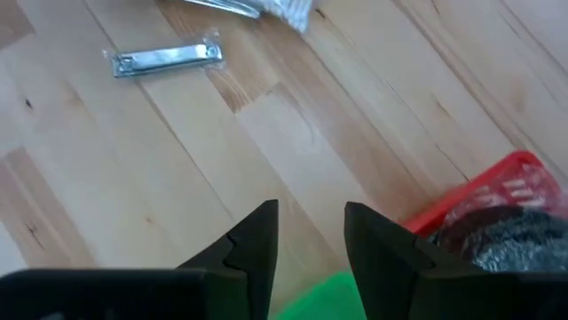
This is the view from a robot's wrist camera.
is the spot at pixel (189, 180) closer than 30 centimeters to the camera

yes

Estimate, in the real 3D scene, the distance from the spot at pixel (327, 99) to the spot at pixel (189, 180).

It's about 11.8 centimeters.

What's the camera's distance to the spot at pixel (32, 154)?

It's about 20.9 centimeters away.

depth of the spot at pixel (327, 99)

I'd say 21.8 centimeters.

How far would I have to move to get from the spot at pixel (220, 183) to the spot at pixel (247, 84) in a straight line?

About 7.8 centimeters.

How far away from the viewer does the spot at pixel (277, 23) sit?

The camera is 22.6 centimeters from the spot at pixel (277, 23).

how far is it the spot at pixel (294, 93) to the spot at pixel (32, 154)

19.8 centimeters

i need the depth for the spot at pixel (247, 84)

Roughly 21.9 centimeters.

